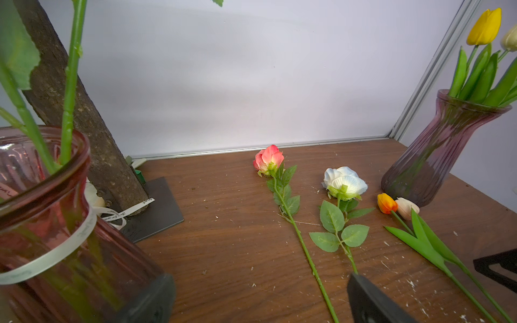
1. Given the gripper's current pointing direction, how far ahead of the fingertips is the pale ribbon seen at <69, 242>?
24 millimeters in the pointing direction.
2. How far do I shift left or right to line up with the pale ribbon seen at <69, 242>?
I'd say 122 millimeters left.
